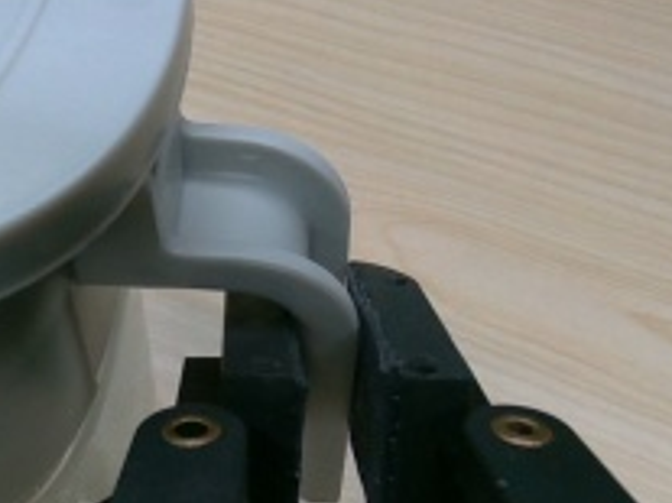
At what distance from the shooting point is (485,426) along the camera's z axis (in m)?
0.074

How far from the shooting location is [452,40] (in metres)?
0.278

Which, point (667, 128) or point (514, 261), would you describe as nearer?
point (514, 261)

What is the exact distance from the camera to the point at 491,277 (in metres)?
0.204

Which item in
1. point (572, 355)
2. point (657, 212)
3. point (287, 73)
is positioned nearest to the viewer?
point (572, 355)

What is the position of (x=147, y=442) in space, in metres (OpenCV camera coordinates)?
(-0.018, 0.019, 0.067)

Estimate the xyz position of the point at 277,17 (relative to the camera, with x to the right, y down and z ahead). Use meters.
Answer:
(-0.023, -0.090, 0.275)

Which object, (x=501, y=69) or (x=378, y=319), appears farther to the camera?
(x=501, y=69)

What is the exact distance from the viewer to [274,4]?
280 mm

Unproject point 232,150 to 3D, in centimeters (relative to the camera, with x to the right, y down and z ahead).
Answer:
(-1.4, -1.3, 9.4)

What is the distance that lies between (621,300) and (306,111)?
11.3 cm

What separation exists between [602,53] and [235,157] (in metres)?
0.229

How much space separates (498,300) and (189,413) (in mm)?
140

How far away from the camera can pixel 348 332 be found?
9.2cm

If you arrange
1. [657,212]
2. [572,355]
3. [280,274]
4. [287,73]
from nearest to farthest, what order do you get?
[280,274] → [572,355] → [657,212] → [287,73]

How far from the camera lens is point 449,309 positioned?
19.4 centimetres

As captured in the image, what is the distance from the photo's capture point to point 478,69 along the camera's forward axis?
267mm

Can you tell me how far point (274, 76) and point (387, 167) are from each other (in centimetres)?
5.7

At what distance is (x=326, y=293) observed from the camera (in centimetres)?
8.8

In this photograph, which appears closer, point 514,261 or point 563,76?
point 514,261

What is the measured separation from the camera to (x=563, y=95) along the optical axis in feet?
0.861

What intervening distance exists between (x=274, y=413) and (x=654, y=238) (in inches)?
7.01

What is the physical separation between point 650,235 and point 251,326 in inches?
6.74
